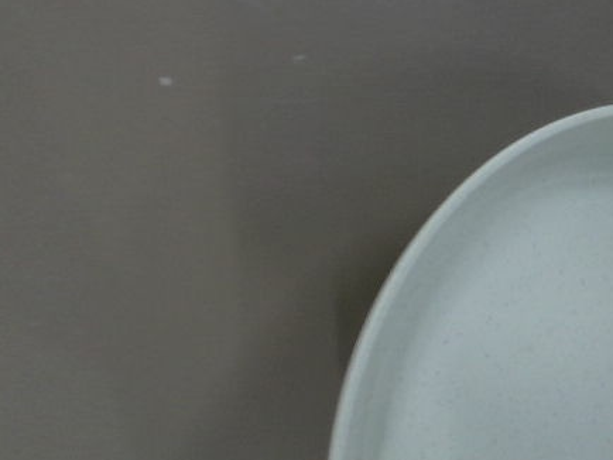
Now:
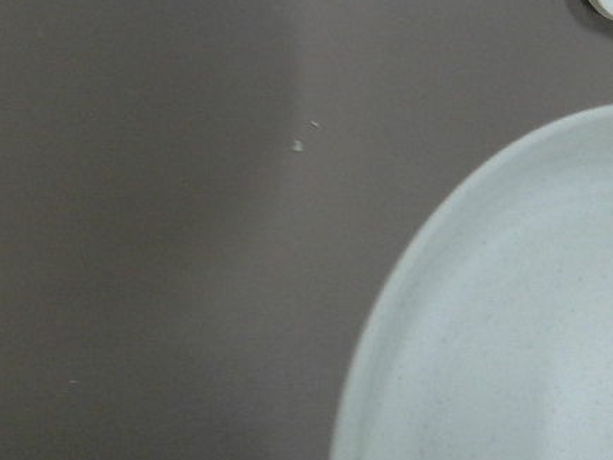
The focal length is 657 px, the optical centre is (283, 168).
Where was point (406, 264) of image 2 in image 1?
moved
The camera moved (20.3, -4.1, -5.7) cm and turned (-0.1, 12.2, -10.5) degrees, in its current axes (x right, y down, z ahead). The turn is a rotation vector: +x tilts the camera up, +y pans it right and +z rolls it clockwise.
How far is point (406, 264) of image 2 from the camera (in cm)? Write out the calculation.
In image 1: it moved, so can't triangulate
Estimated depth ≈ 17.8 cm
